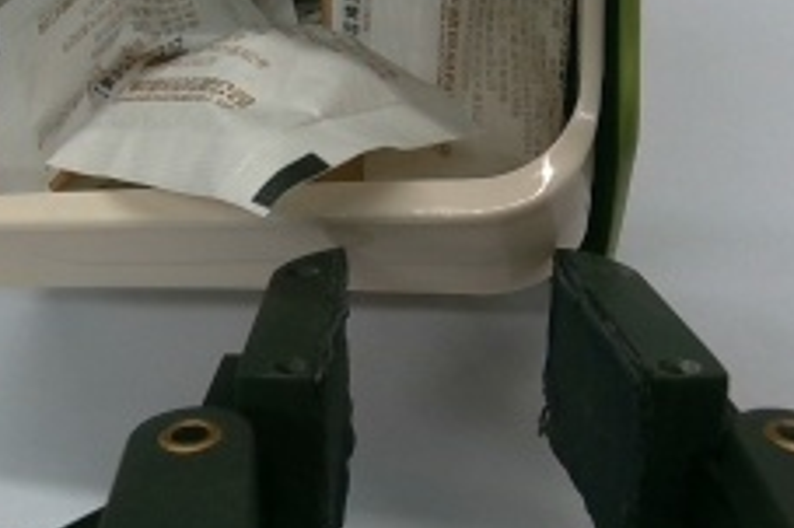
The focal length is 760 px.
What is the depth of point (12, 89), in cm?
13.6
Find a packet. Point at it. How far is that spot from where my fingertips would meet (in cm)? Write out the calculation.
Where the fingertips would meet: at (447, 309), depth: about 11.2 cm
Packet: at (222, 124), depth: about 9.7 cm
Forward = object depth - fingertip depth = 9.7 - 11.2 = -1.5 cm
Right of the fingertips: about -3.0 cm
Down from the fingertips: about -2.5 cm
Total distance = sqrt(forward^2 + right^2 + down^2) = sqrt((-1.5)^2 + (-3.0)^2 + (-2.5)^2) = 4.2 cm
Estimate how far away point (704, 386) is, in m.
0.070
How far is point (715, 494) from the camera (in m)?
0.072
